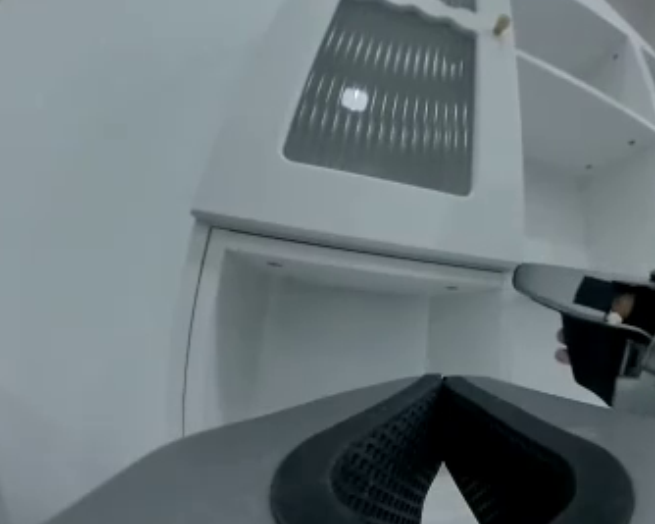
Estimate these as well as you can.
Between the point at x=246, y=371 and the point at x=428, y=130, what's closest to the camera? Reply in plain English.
Looking at the point at x=246, y=371 and the point at x=428, y=130, the camera sits closer to the point at x=428, y=130.
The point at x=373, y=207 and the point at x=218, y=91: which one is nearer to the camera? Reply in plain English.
Comparing how far the point at x=373, y=207 and the point at x=218, y=91 are from the camera, the nearer is the point at x=373, y=207.
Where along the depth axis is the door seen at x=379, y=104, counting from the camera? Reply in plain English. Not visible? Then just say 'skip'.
The z-distance from the camera to the door seen at x=379, y=104 is 26.7 centimeters.
